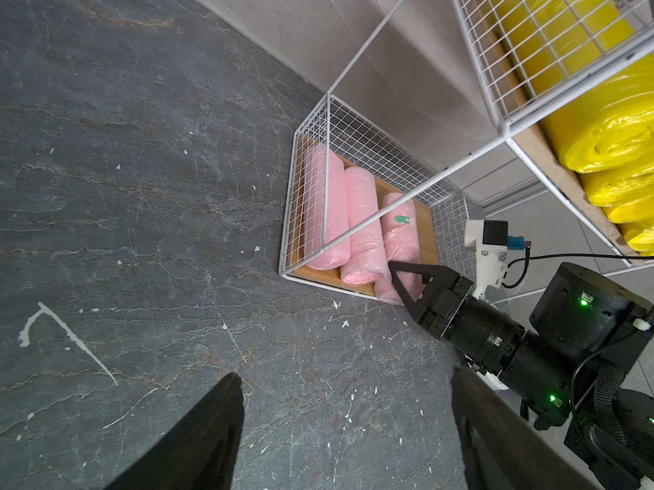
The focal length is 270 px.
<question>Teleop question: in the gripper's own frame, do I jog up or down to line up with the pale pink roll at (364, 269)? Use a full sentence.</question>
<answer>In the end effector's frame, the vertical direction toward the pale pink roll at (364, 269) is down.</answer>
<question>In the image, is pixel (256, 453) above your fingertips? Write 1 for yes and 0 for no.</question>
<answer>0.</answer>
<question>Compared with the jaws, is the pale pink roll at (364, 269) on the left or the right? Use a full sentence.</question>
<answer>The side of the gripper that the pale pink roll at (364, 269) is on is the right.</answer>
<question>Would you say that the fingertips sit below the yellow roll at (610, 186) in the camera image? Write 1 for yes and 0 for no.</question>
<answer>1.</answer>
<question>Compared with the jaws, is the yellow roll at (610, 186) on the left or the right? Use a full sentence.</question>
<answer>The side of the gripper that the yellow roll at (610, 186) is on is the right.</answer>
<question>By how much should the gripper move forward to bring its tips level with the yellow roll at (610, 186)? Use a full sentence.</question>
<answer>Only counting the approach direction, the yellow roll at (610, 186) is forward of the fingertip plane by 111 millimetres.</answer>
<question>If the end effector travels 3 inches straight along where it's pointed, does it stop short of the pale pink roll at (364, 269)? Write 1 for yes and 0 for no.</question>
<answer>1</answer>
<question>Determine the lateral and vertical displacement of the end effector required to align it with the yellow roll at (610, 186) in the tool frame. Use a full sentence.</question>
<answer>The sideways and vertical offset from the gripper's axis to the yellow roll at (610, 186) is 171 millimetres to the right and 33 millimetres up.</answer>
